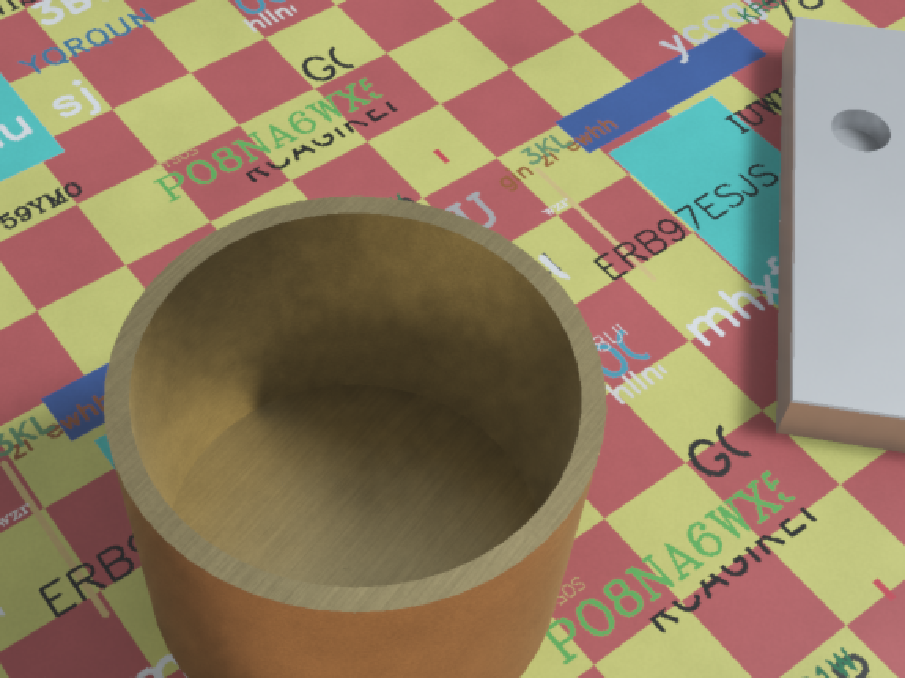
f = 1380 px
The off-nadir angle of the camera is 37 degrees.
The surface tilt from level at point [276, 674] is 90 degrees.
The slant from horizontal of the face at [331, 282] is 90 degrees.
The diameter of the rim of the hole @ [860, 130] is 1.6 cm.
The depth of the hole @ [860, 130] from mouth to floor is 0.8 cm.
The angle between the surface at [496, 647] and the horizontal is 90 degrees.
